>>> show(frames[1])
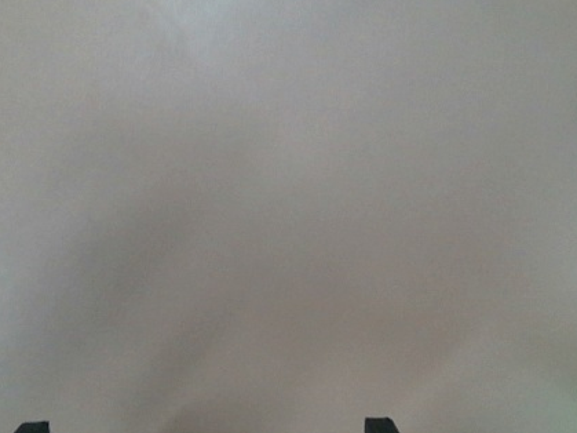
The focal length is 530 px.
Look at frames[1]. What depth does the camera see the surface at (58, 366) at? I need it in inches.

Its depth is about 17.8 inches.

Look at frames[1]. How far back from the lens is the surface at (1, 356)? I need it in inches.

It's roughly 17.2 inches from the lens.

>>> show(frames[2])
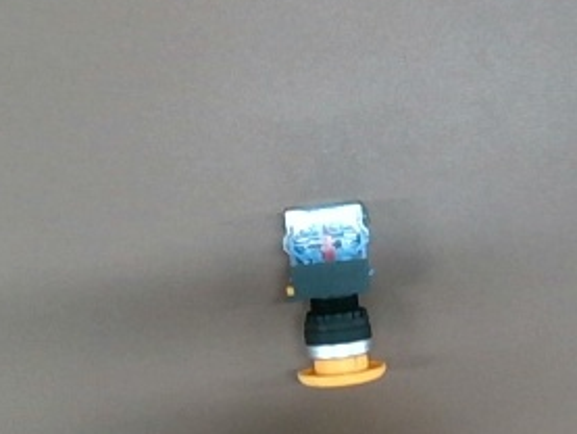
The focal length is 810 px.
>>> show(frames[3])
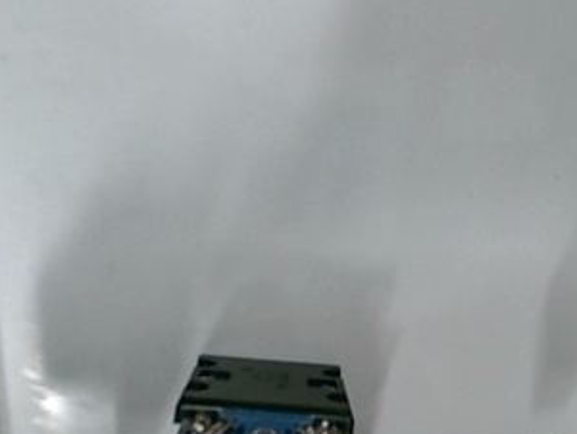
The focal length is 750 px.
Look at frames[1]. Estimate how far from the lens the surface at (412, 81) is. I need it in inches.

About 17.7 inches from the camera.

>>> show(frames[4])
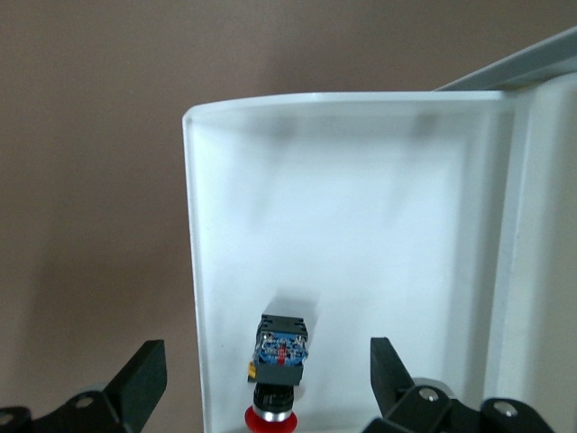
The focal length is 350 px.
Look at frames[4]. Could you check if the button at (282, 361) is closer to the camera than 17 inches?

yep

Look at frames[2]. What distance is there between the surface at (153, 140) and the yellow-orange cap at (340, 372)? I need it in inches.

Roughly 5.2 inches.

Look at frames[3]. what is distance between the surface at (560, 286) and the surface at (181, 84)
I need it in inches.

The distance is about 3.9 inches.

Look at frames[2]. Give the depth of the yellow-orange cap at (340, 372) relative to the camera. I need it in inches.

Maybe 13.6 inches.

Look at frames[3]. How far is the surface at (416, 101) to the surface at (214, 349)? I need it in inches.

About 2.9 inches, straight-line.

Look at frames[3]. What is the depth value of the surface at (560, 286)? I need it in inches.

6.9 inches, roughly.

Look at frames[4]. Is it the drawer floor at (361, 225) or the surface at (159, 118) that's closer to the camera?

The drawer floor at (361, 225) sits closer.

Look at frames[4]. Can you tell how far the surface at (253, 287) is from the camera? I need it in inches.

Close to 10.4 inches.

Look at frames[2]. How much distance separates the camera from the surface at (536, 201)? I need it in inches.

Its depth is about 14.0 inches.

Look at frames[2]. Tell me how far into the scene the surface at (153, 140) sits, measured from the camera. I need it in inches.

Its depth is about 14.6 inches.

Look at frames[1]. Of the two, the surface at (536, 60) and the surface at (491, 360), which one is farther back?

Probably the surface at (491, 360).

